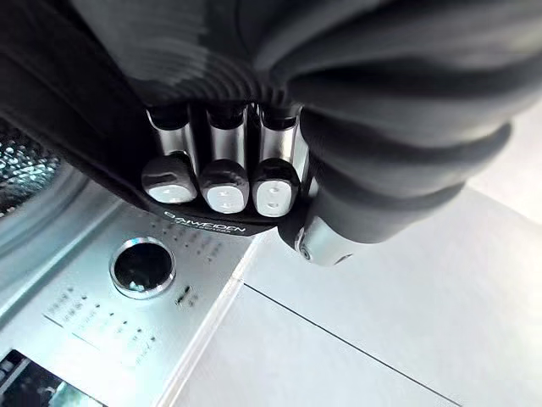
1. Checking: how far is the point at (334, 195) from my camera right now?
7.6cm
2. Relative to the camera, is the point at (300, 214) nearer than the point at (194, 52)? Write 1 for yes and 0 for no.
0
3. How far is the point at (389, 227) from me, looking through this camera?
7.9cm
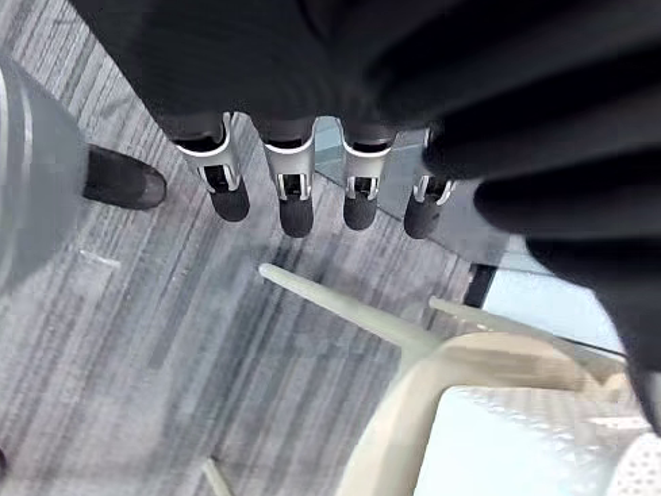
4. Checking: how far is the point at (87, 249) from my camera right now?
57.7cm
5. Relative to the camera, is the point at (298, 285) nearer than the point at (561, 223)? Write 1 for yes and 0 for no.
0
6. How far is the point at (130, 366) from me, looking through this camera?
62.4cm
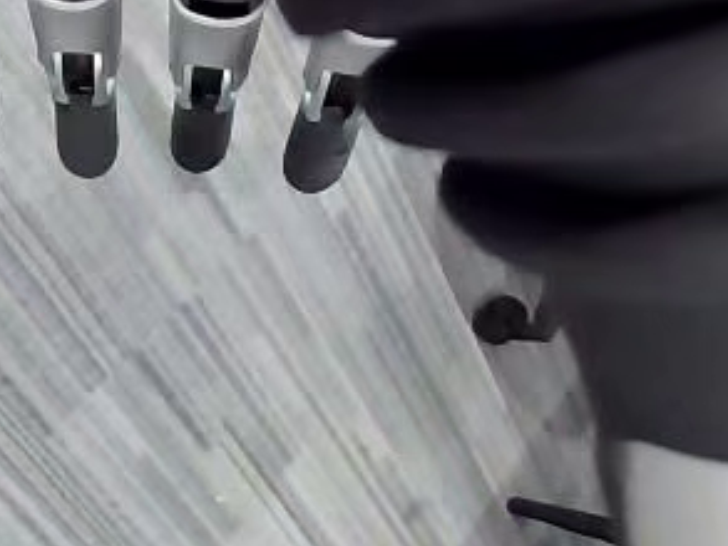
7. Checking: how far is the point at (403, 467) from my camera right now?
101.8cm
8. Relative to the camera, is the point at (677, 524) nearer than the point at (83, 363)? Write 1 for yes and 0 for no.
1
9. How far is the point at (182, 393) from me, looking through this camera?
76.6cm
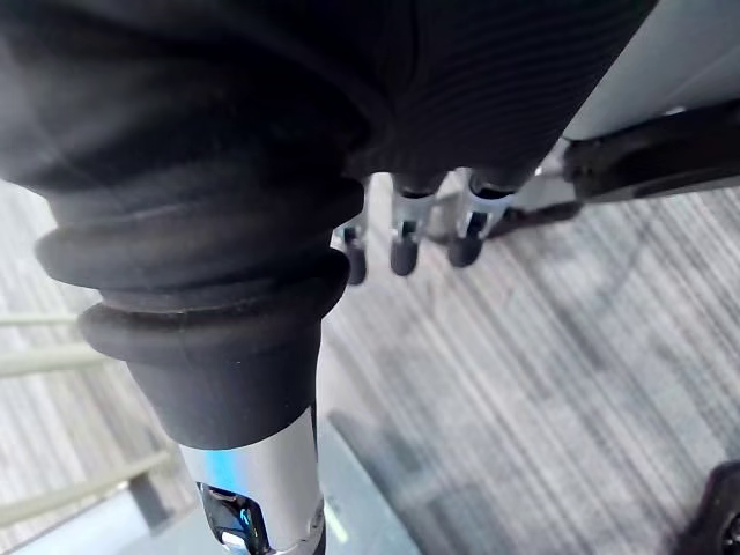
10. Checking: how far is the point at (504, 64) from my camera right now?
6.4cm
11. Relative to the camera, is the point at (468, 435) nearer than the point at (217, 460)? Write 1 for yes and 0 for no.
0
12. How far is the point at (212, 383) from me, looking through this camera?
6.1cm
